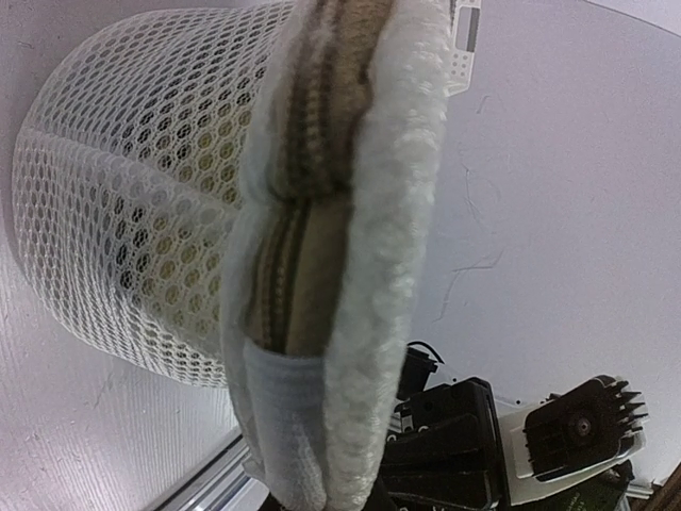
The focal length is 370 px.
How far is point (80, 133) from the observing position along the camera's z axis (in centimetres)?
8.3

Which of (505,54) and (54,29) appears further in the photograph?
(505,54)

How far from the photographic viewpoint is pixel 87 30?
0.097 meters

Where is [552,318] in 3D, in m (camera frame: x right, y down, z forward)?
(0.466, 0.145, 0.661)

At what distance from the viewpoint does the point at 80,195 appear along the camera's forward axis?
0.268 ft

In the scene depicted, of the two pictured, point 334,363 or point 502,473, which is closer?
point 334,363

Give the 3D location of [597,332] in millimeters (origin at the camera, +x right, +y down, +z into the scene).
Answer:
(570, 177, 623)

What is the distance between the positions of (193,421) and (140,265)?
0.706ft

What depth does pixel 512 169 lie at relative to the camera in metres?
0.648

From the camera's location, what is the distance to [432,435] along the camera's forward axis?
14.9 centimetres

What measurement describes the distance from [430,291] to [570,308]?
12.32 inches

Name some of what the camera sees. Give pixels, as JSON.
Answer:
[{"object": "mesh side wall", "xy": [118, 202]}, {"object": "beige zipper band", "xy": [309, 213]}]

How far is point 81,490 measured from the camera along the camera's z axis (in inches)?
5.62

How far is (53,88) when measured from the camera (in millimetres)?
88

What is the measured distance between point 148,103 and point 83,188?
0.029m

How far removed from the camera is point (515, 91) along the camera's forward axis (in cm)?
61.7

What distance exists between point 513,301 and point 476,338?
114mm

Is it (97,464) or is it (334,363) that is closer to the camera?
(334,363)
